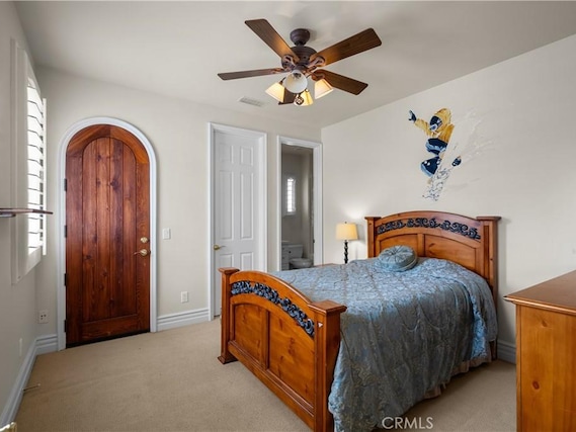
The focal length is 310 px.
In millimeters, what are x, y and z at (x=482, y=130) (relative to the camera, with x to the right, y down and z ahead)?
(1870, -827, 2931)

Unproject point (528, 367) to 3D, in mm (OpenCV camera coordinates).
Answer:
(1074, 677, 1355)

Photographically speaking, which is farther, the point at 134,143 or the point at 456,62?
the point at 134,143

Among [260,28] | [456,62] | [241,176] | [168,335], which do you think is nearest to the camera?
[260,28]

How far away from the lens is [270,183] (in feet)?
14.2

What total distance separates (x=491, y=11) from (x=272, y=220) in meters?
3.11

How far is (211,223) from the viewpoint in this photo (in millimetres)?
3804

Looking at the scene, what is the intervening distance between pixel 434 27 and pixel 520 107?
3.75 ft

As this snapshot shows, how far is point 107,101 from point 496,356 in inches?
177

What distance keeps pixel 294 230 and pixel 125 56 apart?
4.67 meters

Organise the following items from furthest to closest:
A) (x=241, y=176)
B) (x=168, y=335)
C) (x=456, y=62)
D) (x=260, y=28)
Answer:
1. (x=241, y=176)
2. (x=168, y=335)
3. (x=456, y=62)
4. (x=260, y=28)

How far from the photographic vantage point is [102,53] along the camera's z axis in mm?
2644

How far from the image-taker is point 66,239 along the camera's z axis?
3026 mm

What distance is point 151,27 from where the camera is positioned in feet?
7.54

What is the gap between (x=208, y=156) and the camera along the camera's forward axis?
12.5ft

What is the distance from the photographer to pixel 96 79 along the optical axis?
3148mm

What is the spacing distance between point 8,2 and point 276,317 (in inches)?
103

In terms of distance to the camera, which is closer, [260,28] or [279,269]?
[260,28]

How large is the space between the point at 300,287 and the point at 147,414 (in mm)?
1315

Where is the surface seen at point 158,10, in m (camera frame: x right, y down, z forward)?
(-0.88, -1.40, 2.11)

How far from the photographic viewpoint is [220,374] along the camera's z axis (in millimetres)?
2514

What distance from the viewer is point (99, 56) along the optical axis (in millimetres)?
2690

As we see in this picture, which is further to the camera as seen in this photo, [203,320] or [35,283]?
[203,320]
